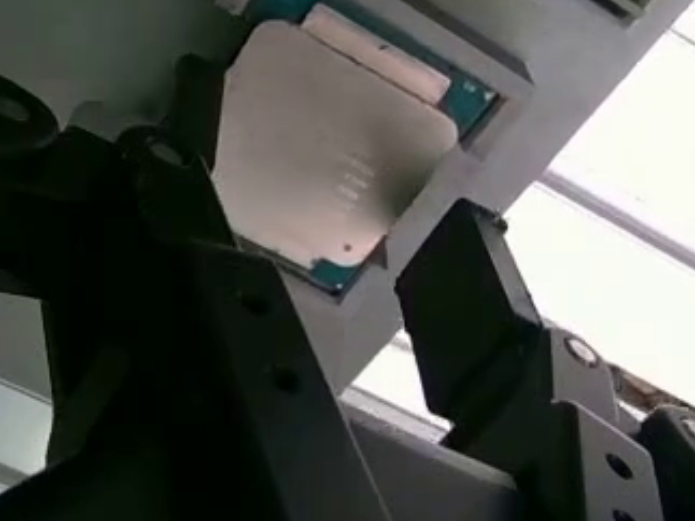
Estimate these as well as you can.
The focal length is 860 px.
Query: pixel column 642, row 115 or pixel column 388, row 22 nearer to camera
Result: pixel column 388, row 22
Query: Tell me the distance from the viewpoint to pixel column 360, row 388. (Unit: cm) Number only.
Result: 22.0
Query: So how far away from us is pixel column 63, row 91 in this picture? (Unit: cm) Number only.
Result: 16.6
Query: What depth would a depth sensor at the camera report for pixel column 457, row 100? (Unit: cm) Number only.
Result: 15.6
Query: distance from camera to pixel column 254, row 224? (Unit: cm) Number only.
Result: 16.8
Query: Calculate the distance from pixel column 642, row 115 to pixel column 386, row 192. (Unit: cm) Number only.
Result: 5.7
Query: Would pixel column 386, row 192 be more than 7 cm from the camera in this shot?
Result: yes
